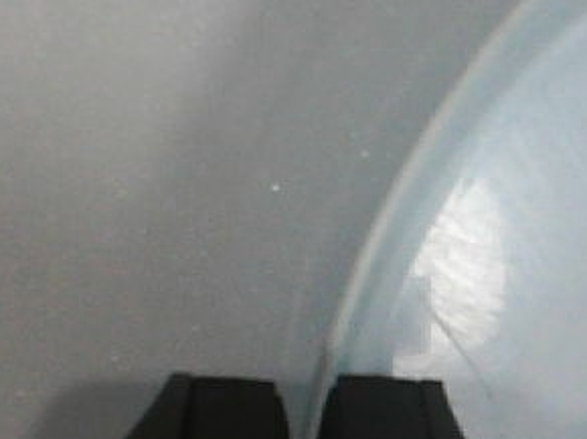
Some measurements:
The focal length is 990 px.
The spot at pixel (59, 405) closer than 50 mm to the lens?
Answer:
no
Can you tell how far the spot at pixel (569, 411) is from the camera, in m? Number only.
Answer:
0.136
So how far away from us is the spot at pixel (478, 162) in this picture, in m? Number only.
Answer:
0.127
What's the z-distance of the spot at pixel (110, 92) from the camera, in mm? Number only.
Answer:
122
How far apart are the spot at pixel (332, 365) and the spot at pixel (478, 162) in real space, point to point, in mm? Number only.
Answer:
32
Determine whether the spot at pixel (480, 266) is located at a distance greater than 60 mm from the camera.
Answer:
yes
